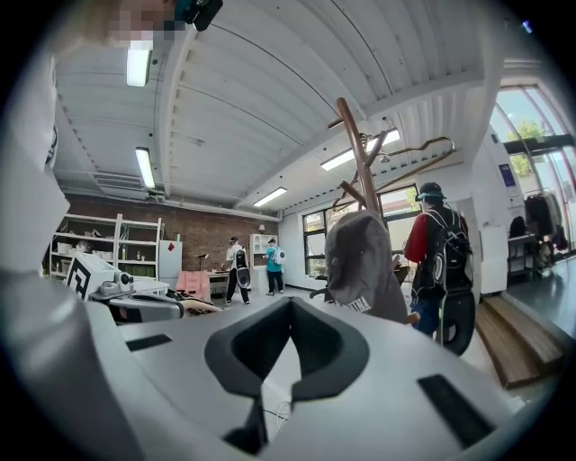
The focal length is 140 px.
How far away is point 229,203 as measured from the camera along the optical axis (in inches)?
164.39

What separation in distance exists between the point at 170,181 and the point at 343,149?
3.85 meters

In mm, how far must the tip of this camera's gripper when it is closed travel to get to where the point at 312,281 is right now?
4548

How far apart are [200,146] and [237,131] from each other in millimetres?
705

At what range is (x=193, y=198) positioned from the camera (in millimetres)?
3495

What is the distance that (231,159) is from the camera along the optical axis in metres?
2.24

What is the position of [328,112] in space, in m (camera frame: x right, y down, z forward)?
(0.511, -1.524, 1.401)

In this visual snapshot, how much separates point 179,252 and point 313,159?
3585 millimetres

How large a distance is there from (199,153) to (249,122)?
1137 mm

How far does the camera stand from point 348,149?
163.4cm

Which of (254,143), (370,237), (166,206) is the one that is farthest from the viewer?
(166,206)

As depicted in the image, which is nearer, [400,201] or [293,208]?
[400,201]

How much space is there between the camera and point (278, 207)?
195.37 inches

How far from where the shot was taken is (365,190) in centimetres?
29.6

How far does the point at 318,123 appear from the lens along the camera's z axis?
62.32 inches

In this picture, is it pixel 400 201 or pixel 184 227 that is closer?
pixel 400 201

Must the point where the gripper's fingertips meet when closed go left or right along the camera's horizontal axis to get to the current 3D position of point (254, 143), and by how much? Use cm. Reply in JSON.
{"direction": "left", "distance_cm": 55.6}

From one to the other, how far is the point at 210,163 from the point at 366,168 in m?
2.84

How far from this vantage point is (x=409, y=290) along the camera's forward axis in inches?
90.70

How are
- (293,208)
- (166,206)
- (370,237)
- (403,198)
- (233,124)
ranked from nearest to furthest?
1. (370,237)
2. (233,124)
3. (403,198)
4. (166,206)
5. (293,208)

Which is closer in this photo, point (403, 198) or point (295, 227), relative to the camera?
point (403, 198)

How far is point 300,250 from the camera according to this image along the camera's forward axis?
4.68 meters

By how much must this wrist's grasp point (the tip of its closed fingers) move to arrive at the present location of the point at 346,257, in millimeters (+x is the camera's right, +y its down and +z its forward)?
(114, -1, 138)

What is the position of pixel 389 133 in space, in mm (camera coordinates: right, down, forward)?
(1209, -1175, 1218)

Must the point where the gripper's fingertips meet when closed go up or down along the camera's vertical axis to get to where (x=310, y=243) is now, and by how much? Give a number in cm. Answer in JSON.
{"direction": "down", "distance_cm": 40.6}

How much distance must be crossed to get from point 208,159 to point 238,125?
101.4 centimetres

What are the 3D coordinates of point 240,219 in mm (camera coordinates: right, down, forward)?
(-1676, -387, 4508)
